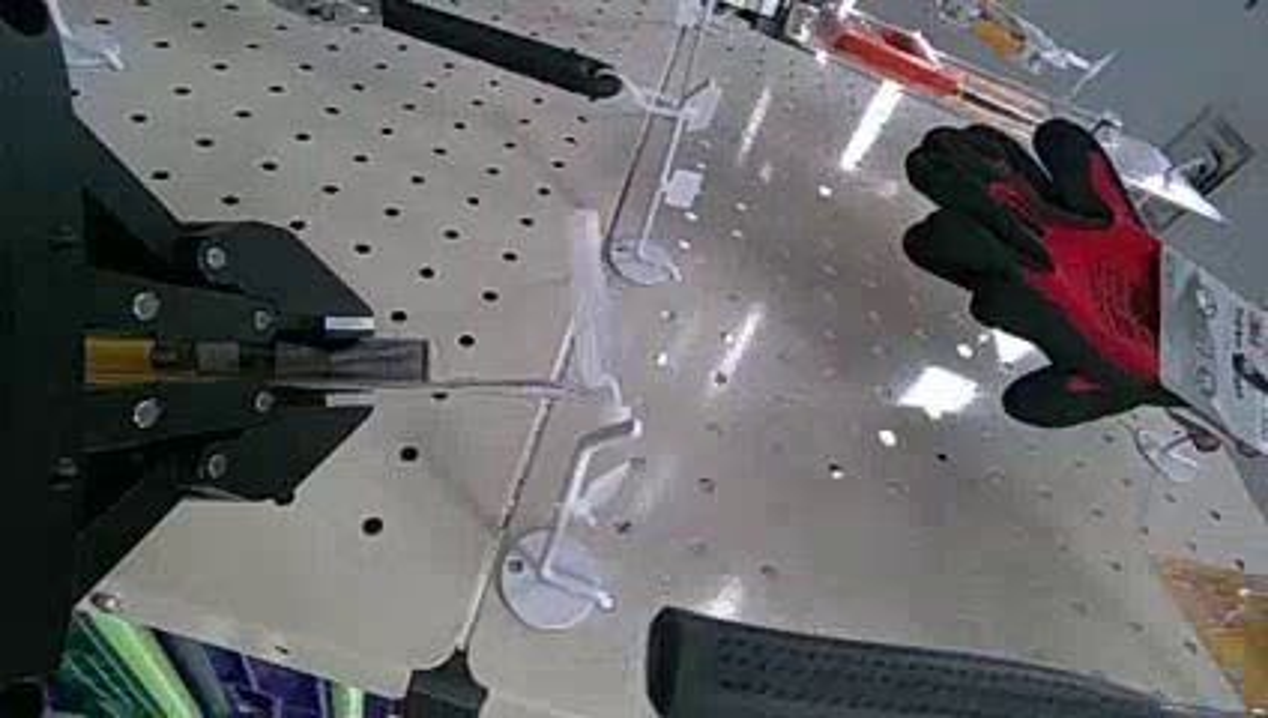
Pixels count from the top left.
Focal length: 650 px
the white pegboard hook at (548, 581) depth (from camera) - 209 mm
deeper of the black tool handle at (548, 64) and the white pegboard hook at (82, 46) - the white pegboard hook
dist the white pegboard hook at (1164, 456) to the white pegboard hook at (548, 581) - 369 mm
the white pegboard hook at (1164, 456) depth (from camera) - 368 mm
